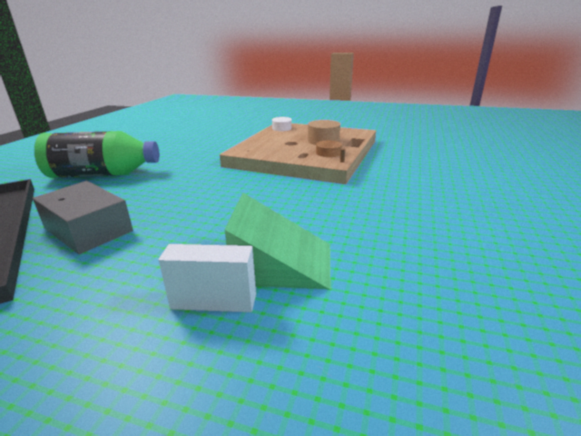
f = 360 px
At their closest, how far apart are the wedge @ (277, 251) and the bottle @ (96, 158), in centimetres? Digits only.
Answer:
23
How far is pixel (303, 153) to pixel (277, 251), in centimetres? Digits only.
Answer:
27
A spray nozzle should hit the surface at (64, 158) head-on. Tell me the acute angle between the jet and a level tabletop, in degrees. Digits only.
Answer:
9
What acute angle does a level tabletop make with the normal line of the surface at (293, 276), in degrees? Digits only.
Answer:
0
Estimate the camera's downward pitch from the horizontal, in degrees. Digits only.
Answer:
29
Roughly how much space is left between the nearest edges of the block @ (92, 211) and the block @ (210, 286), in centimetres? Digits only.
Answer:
12
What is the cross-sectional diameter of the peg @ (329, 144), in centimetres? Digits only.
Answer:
4
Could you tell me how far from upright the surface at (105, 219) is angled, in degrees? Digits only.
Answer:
0
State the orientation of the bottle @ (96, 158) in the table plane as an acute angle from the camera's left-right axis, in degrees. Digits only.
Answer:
3
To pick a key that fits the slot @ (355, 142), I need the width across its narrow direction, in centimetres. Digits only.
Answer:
2
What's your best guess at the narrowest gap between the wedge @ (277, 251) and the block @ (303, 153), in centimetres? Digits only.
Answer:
15
